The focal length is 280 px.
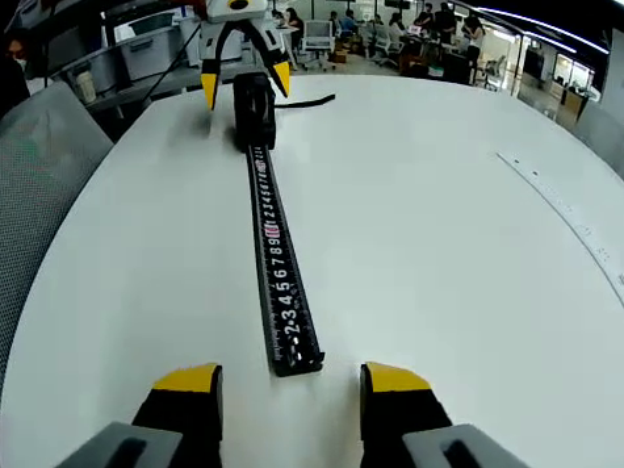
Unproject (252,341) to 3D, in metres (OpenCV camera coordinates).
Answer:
(-0.033, 0.061, 0.147)

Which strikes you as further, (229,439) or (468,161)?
(468,161)

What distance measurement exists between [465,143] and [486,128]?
0.445ft

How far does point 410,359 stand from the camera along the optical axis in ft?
0.456

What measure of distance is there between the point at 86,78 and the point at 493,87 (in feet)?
18.615

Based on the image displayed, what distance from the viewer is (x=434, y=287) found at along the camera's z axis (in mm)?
174

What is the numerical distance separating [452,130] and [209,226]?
1.249ft

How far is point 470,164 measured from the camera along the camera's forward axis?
30.1cm

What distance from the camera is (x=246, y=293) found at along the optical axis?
0.560 feet

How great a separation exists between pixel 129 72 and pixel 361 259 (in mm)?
1478

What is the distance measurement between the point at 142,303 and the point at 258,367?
0.093 meters

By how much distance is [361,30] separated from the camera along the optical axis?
4.446 m

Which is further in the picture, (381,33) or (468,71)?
(381,33)

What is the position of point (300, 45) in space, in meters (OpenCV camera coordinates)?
(-0.123, -2.655, 3.265)

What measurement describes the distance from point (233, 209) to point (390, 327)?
0.157 meters

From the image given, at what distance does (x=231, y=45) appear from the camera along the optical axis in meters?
1.016

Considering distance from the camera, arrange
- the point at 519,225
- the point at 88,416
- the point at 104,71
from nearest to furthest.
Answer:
the point at 88,416, the point at 519,225, the point at 104,71

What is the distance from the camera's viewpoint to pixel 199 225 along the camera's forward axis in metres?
0.216

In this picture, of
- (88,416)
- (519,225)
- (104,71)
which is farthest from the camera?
(104,71)

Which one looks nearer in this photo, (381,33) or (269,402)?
(269,402)

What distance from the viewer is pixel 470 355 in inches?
5.40

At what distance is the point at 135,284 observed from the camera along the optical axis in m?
0.171

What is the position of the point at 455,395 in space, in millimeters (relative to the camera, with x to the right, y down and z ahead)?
(81, 89, 121)
